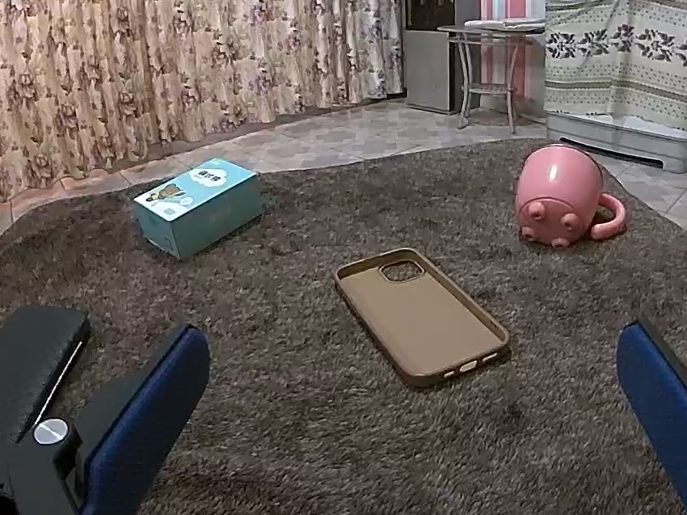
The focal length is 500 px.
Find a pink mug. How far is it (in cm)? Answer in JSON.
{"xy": [560, 200], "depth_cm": 41.0}
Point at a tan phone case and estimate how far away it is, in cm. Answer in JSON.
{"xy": [420, 317], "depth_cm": 34.5}
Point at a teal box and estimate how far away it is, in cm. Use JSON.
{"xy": [198, 205], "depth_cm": 42.2}
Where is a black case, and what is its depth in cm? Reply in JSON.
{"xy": [14, 377], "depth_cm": 24.4}
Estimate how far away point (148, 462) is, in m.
0.073
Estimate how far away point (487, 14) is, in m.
2.943
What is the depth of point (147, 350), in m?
0.306
